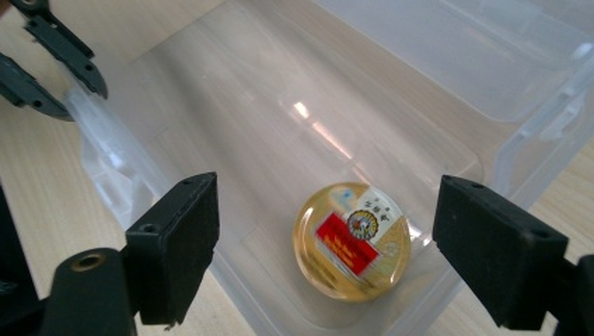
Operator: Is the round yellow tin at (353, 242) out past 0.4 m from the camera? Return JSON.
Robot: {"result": false}
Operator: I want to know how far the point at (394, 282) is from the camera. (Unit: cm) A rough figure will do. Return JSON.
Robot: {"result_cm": 18}
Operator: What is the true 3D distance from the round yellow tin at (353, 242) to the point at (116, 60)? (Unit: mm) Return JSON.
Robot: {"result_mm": 291}
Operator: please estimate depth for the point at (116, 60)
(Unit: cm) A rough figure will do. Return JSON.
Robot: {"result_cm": 30}
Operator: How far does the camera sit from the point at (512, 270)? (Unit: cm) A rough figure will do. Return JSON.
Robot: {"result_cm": 7}
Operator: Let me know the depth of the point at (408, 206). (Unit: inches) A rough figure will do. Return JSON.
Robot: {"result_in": 9}
